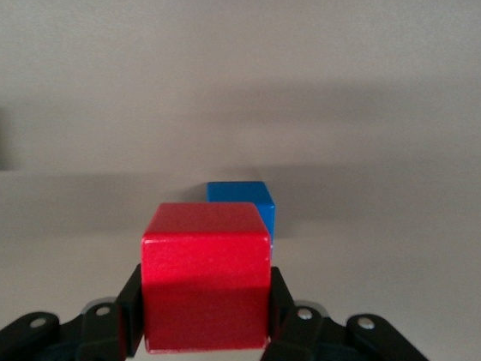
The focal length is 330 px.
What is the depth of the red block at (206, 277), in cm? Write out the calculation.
True size ≈ 5.1 cm
Edges: (141, 277), (269, 277)
Size in the image = 269 - 141 = 128 px
Distance from the camera = focal length * true size / size in the image = 330 * 5.1 / 128 = 13.1 cm
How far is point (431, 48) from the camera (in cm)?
26.0
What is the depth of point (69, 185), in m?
0.271
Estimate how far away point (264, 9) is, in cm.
24.2
